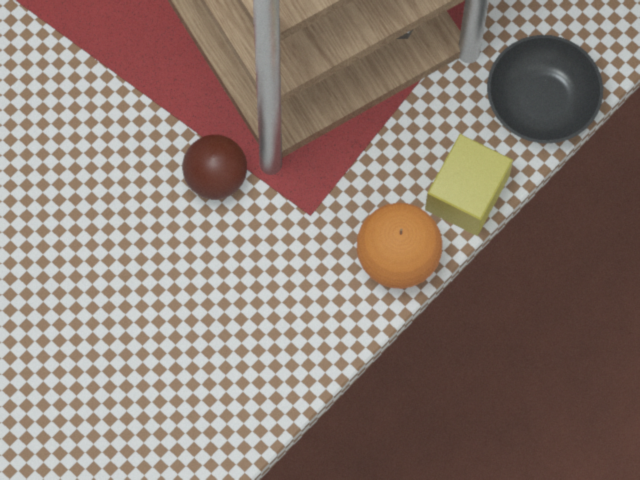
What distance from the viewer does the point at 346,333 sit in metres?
2.328

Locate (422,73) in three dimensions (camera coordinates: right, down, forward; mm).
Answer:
(91, -147, 2384)

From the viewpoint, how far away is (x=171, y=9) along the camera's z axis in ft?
7.928

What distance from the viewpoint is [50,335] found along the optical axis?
91.56 inches

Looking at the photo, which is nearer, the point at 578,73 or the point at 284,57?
the point at 284,57

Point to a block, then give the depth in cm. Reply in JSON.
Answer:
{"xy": [468, 184], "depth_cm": 232.0}

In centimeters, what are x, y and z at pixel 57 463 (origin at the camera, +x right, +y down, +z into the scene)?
(-22.3, 19.0, 229.1)

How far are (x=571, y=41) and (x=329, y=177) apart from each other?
24.6 centimetres

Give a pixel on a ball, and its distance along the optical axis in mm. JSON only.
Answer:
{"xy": [214, 167], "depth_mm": 2312}

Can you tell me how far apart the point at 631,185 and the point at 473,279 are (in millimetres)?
220

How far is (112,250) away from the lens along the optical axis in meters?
2.349

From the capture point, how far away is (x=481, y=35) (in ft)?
7.709

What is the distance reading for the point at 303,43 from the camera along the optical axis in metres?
2.242

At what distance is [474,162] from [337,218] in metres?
0.132

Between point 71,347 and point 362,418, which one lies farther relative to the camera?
point 362,418

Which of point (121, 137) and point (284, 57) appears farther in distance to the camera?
point (121, 137)

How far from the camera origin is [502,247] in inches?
123.67

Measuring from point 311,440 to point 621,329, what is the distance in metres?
0.381

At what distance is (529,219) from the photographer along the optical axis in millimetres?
3152
